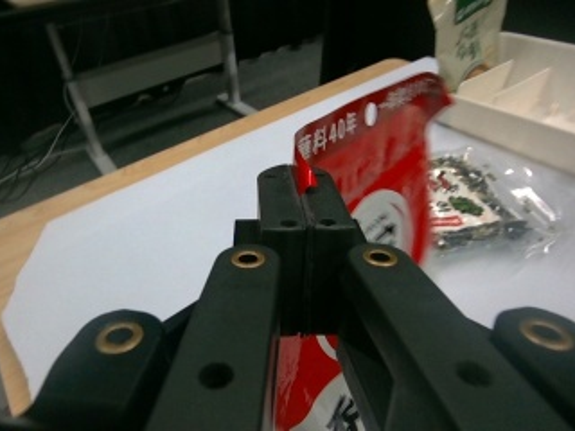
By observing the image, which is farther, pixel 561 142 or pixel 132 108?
pixel 132 108

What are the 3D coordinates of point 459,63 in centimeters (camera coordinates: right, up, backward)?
(22.6, 20.1, -52.7)

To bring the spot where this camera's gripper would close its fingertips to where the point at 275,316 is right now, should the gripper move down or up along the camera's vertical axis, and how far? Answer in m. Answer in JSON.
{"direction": "down", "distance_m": 0.021}

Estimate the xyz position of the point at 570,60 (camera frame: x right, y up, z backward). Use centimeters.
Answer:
(36.1, 19.9, -51.7)

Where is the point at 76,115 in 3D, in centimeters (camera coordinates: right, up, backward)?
(-90.7, 42.8, -161.8)

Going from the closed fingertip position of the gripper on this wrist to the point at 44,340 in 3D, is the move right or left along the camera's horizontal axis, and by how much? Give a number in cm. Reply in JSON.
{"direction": "left", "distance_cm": 19.8}

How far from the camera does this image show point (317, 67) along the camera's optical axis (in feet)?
8.30

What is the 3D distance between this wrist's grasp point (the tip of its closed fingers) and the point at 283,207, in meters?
0.01

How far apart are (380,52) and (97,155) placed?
4.145ft

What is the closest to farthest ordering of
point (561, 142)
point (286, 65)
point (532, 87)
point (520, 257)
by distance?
point (520, 257)
point (561, 142)
point (532, 87)
point (286, 65)

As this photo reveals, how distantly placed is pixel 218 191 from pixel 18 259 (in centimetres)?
22.2

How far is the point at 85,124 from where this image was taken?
1.60 m

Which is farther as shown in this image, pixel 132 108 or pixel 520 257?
pixel 132 108

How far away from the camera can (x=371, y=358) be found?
0.250 ft

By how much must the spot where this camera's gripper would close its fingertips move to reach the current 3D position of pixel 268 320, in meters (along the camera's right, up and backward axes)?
(-0.002, -0.021, 0.046)

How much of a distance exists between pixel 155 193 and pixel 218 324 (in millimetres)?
422

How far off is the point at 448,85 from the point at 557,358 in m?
0.54

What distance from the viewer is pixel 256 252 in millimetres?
81

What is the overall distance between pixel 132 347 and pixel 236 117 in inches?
81.13

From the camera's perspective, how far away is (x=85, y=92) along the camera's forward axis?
1576mm

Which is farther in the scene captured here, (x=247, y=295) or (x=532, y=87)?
(x=532, y=87)

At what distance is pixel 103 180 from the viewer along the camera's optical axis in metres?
0.50

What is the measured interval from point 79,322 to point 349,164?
0.28 metres

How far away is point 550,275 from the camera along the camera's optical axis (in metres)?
0.35

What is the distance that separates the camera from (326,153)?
0.448 feet

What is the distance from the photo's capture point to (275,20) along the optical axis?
2.54 m

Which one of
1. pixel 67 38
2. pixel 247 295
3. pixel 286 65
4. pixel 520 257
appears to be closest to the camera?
pixel 247 295
